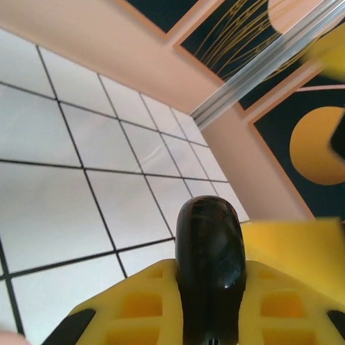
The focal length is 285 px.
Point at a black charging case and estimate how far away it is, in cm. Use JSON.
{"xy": [210, 237], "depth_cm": 7.6}
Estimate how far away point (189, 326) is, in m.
0.07
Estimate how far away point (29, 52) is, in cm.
35.5
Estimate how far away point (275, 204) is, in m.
0.68
